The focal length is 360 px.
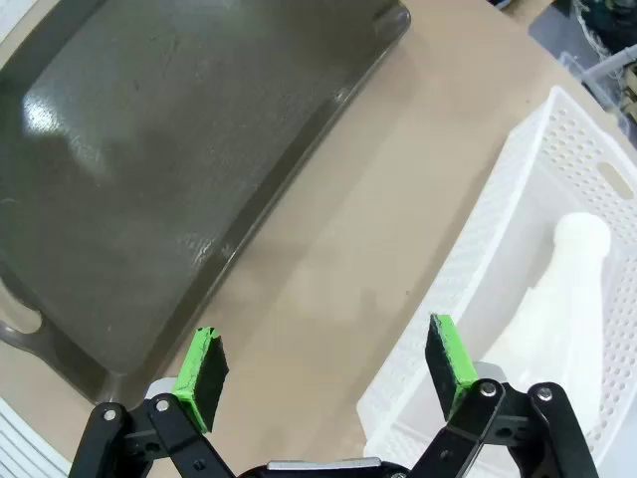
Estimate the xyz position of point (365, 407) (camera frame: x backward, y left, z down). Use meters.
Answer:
(-0.231, -0.032, 0.112)

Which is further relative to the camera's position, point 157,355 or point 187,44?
point 187,44

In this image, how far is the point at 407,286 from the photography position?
25.6 centimetres

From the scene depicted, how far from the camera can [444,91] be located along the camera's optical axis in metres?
0.280

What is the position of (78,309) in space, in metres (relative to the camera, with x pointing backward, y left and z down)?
(-0.222, 0.177, 0.047)

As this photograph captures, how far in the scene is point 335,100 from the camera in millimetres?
257

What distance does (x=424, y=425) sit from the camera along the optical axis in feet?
0.820

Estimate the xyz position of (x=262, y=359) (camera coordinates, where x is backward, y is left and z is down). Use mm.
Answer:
(-240, 40, 79)

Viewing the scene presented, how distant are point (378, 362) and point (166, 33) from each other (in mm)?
312

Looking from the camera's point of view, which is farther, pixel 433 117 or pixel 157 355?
pixel 433 117

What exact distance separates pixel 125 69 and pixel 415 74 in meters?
0.242

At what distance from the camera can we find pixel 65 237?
22.4 cm

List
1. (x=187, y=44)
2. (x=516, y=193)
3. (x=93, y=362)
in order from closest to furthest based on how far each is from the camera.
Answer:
(x=516, y=193), (x=93, y=362), (x=187, y=44)

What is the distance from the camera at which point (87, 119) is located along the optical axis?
0.232 metres

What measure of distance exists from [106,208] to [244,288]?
11.7 cm

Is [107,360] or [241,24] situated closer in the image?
[107,360]

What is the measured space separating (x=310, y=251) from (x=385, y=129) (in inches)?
4.40

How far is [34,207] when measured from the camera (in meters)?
0.221

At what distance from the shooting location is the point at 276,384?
0.784 ft

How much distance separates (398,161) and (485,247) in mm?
101

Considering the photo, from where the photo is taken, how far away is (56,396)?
0.706ft

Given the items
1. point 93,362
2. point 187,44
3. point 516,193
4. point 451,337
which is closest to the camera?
point 451,337

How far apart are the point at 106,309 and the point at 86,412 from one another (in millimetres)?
90
